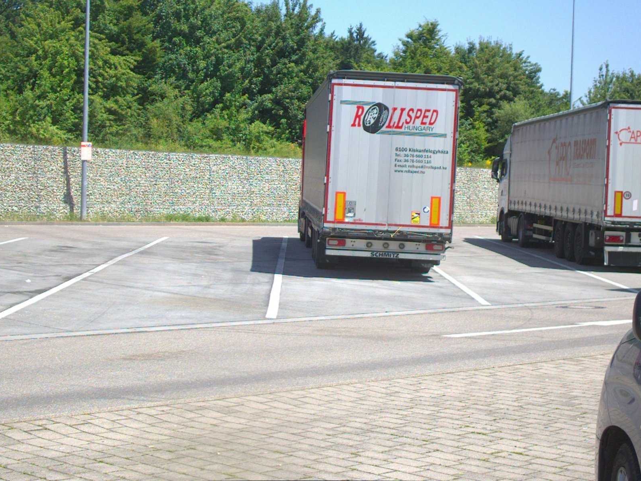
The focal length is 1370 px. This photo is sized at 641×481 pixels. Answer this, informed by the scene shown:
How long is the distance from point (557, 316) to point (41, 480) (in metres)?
14.3

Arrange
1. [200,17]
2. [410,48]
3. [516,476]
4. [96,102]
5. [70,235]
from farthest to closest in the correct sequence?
[410,48] → [200,17] → [96,102] → [70,235] → [516,476]

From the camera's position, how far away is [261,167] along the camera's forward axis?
179ft

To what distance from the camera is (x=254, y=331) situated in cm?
1702

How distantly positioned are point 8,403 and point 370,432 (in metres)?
3.02

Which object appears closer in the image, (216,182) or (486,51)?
(216,182)

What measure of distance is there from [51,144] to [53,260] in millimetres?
20532

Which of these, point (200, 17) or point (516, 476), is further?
point (200, 17)

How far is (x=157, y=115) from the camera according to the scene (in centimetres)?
5512

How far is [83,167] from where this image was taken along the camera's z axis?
4861cm

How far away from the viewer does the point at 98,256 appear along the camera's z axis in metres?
29.8

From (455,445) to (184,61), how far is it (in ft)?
160

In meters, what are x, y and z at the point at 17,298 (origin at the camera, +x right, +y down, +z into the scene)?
(-4.45, 0.85, 20.10)

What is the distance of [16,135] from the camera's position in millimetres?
48415

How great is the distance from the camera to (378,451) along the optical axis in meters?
7.94

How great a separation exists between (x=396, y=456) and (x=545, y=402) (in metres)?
2.51

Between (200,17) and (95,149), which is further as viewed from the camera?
(200,17)

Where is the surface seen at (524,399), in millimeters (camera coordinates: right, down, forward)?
(1518, 1176, 10261)

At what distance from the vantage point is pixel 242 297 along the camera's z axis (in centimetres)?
2192

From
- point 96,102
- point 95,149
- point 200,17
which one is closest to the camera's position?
point 95,149

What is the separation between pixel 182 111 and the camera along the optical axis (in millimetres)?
54795

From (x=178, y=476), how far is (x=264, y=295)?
15.3 meters

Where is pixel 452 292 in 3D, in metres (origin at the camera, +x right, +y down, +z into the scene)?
(2.35, 0.93, 24.47)
